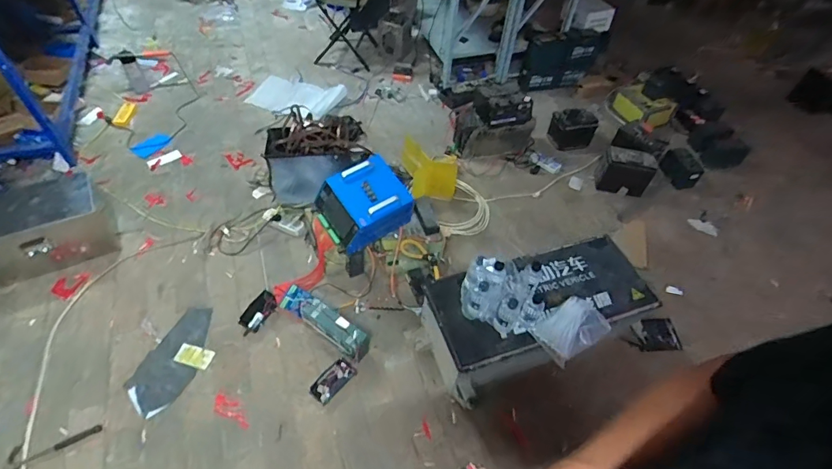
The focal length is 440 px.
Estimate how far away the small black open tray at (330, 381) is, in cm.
149.0
